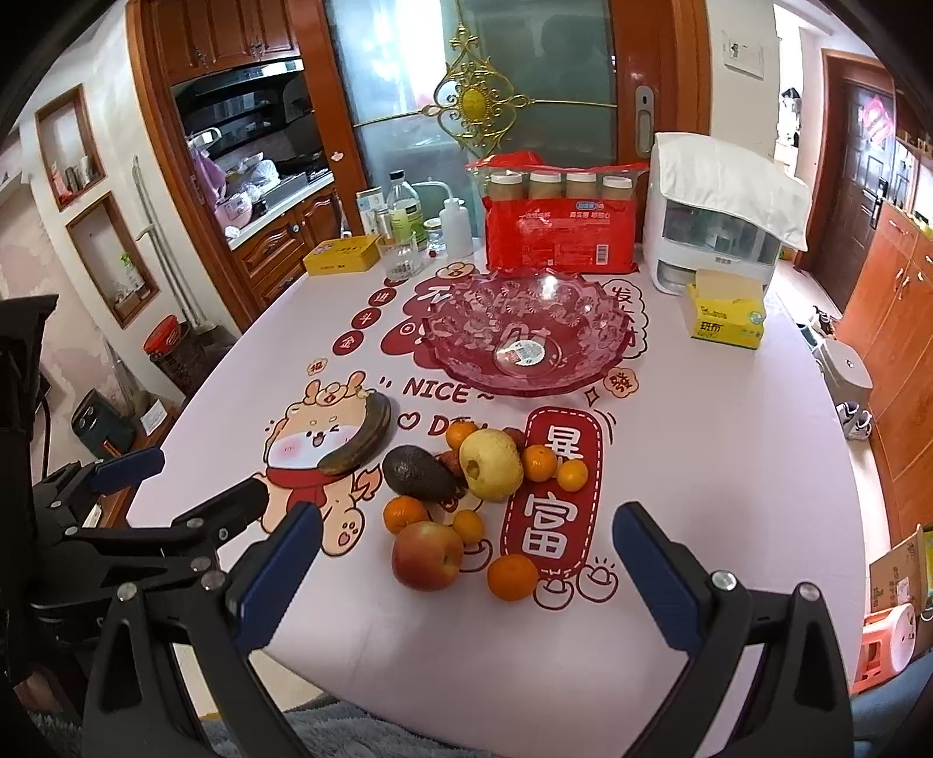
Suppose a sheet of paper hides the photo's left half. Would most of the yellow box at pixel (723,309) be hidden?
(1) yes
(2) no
(2) no
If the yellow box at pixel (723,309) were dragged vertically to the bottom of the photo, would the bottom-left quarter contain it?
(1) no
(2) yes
(1) no
